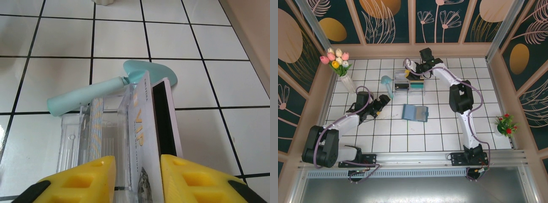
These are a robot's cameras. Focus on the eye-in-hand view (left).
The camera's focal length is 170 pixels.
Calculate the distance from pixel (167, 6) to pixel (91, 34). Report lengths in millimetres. 190
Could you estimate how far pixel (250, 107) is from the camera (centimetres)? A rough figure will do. 27
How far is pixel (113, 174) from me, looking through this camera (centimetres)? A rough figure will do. 9
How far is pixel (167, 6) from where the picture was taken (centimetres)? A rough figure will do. 37
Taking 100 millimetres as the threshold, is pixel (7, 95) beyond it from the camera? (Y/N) Y
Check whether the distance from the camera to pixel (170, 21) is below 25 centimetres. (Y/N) N
